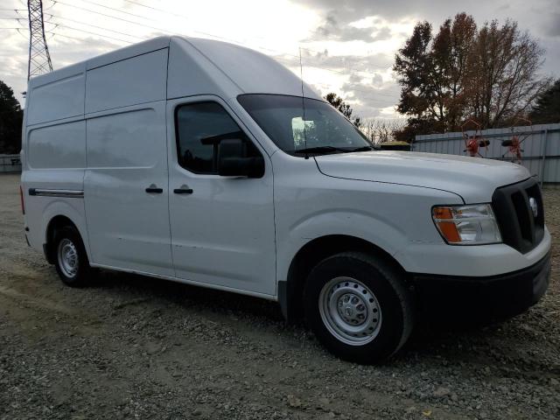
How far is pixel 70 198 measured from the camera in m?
5.47

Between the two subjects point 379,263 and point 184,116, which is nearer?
point 379,263

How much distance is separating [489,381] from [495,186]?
1303mm

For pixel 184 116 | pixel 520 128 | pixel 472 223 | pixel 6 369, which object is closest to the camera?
pixel 472 223

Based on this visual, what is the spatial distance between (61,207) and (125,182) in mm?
1454

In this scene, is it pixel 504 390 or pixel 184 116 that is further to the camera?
pixel 184 116

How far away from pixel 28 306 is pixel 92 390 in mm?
2373

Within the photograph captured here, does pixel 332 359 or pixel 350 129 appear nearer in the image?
pixel 332 359

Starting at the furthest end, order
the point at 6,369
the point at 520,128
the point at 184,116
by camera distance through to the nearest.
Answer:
1. the point at 520,128
2. the point at 184,116
3. the point at 6,369

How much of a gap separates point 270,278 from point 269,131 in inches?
47.1

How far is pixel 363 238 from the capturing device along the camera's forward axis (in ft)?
10.2

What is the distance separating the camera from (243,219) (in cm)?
374

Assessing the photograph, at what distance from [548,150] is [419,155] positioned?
1308 cm

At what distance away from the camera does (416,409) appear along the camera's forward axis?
9.09ft

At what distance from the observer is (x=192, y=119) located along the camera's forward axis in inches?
166

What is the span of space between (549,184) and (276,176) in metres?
14.1

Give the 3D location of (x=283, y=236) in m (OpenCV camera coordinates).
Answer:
(0.02, 0.21, 3.54)

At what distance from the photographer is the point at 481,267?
9.13 feet

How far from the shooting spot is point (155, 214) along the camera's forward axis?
14.5 ft

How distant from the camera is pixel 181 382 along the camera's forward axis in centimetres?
322

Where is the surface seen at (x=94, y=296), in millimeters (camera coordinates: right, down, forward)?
(-2198, 1023, 5406)

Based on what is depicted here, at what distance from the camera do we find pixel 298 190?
3418mm

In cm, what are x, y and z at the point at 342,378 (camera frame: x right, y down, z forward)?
(44, 117, 317)
